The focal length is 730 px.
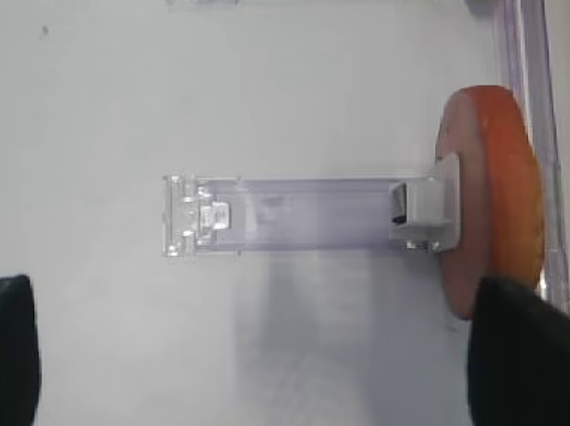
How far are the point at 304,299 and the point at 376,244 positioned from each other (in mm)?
43

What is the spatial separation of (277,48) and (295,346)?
5.68 inches

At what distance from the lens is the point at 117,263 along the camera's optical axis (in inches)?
13.86

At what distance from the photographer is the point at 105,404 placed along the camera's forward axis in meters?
0.348

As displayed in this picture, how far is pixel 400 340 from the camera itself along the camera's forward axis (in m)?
0.351

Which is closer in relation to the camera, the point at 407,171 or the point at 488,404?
the point at 488,404

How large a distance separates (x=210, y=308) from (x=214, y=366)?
0.026 meters

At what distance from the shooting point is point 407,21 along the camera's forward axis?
1.192ft

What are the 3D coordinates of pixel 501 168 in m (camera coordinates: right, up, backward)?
(0.075, 0.016, -0.259)

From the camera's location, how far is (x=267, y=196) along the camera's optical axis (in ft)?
1.165

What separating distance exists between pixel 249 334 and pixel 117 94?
5.24 inches

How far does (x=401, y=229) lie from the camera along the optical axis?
0.331m

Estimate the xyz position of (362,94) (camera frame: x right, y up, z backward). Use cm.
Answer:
(3.8, 5.8, -36.0)

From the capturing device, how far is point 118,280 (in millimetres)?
352

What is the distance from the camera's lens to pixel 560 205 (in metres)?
0.353

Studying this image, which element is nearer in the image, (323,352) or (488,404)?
(488,404)

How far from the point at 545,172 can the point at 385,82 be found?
0.281ft

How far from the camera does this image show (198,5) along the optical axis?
363 millimetres

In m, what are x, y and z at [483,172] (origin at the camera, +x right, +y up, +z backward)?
(0.071, 0.015, -0.265)
